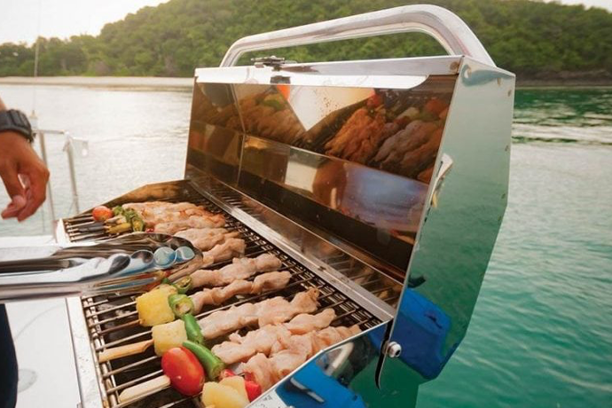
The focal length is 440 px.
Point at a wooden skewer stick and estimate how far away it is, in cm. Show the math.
Location: (124, 351)
Edges: (98, 358), (153, 342)
Span in pixels = √((153 - 98)² + (358 - 342)²) = 57 px
Real span ≈ 5.4 cm
Depth = focal length · real span / span in pixels = 440 · 5.4 / 57 = 41.7 cm
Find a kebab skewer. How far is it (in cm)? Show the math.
Location: (229, 325)
Edges: (119, 396), (316, 288)
Span in pixels = √((316 - 119)² + (396 - 288)²) = 225 px
Real span ≈ 24.6 cm
Depth = focal length · real span / span in pixels = 440 · 24.6 / 225 = 48.1 cm
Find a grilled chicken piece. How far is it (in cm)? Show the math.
Location: (270, 336)
Edges: (216, 356), (333, 314)
Span in pixels = √((333 - 216)² + (356 - 314)²) = 124 px
Real span ≈ 12.6 cm
Depth = focal length · real span / span in pixels = 440 · 12.6 / 124 = 44.7 cm
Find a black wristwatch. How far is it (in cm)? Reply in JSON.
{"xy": [6, 124], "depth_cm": 47.5}
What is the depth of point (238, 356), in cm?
42.3
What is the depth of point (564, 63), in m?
0.774
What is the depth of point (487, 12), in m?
0.879
